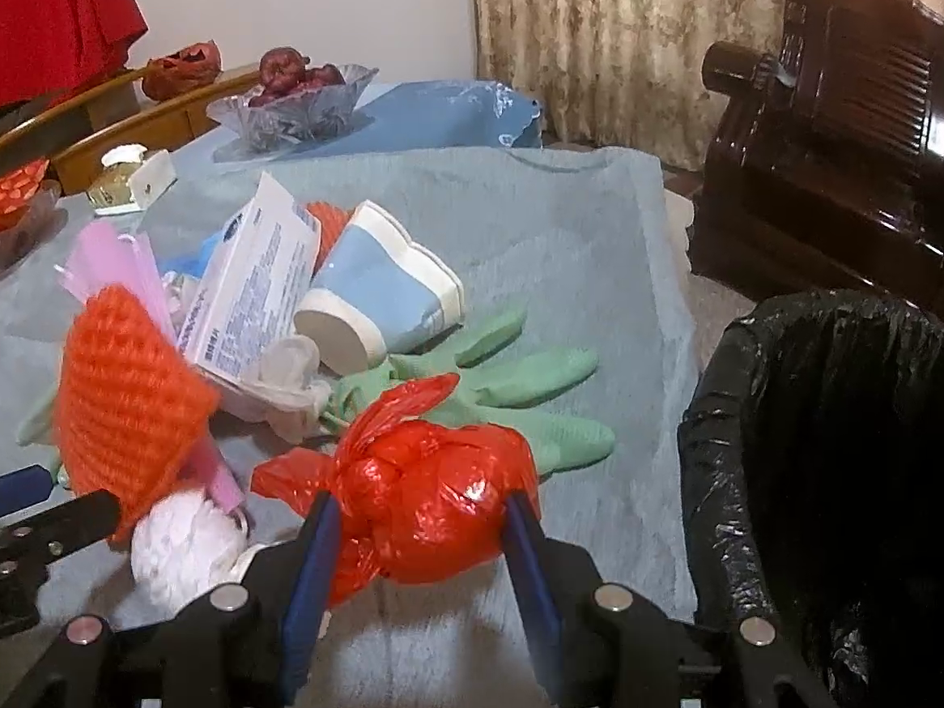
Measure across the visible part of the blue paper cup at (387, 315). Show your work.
Real size ≈ 6.6 cm
Opposite edges: (325, 260), (422, 346)
Size in the image = √((422 - 325)² + (346 - 260)²) = 130 px
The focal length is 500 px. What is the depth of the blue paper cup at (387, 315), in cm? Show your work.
Depth = focal length · real size / size in the image = 500 · 6.6 / 130 = 25.4 cm
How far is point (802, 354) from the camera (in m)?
0.228
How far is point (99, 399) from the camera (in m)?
0.158
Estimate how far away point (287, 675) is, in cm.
6.6
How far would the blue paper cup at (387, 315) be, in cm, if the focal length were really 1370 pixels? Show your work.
Depth = focal length · real size / size in the image = 1370 · 6.6 / 130 = 69.6 cm
